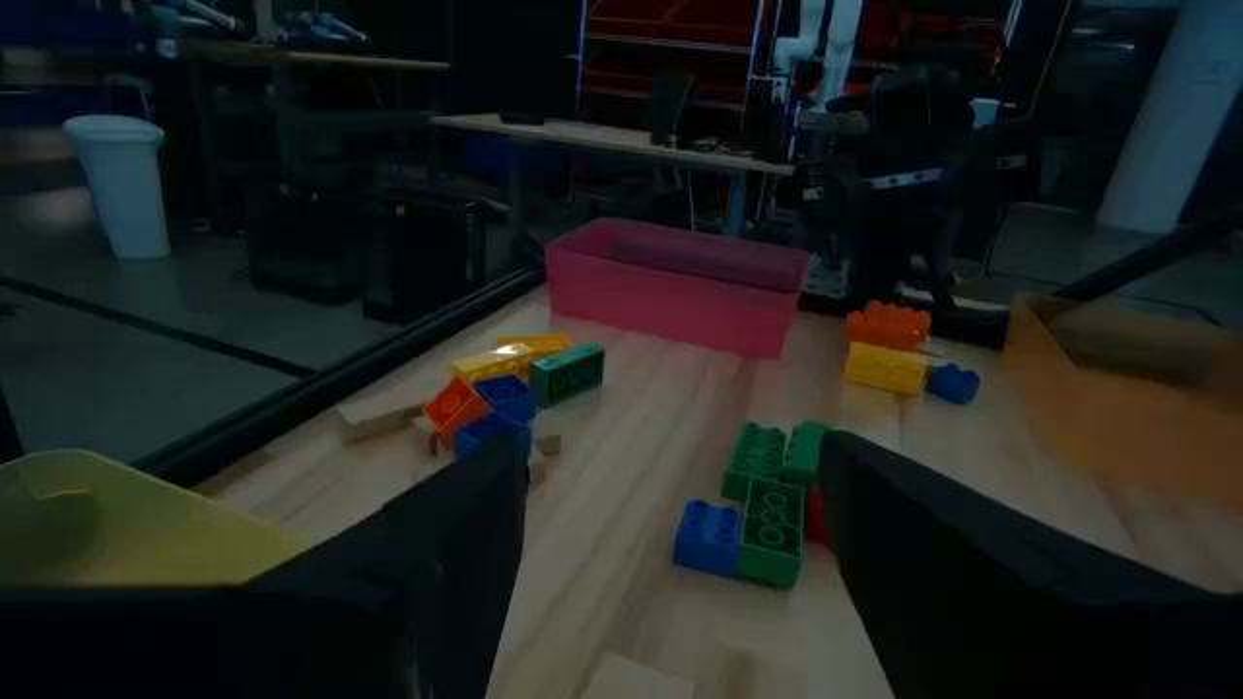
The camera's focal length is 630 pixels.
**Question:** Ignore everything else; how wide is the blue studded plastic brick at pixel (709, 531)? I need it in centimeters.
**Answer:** Looks like 3.2 centimetres.

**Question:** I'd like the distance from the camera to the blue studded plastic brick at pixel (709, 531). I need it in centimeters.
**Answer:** Somewhere near 33.1 centimetres.

